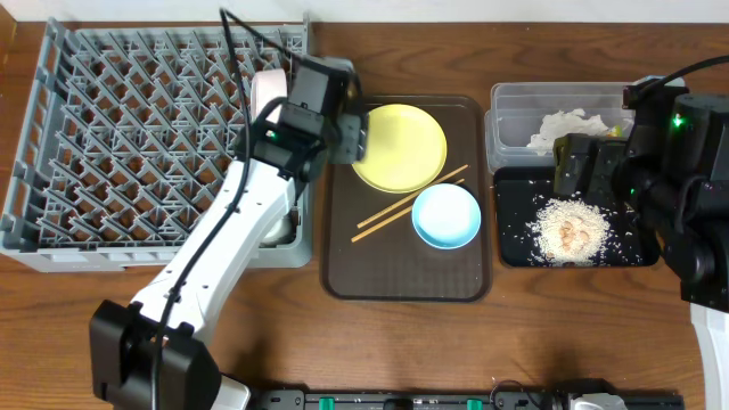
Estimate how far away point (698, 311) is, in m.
0.398
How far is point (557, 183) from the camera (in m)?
0.557
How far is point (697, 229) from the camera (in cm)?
39.0
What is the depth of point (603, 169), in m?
0.523
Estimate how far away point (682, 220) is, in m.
0.411
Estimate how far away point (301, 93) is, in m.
0.563
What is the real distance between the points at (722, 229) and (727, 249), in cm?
1.7
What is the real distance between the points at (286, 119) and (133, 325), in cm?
26.0
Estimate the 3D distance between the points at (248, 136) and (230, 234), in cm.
11.4
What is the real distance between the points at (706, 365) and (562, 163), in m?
0.227
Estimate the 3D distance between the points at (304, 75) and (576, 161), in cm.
30.0
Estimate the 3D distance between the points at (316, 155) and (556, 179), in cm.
25.7
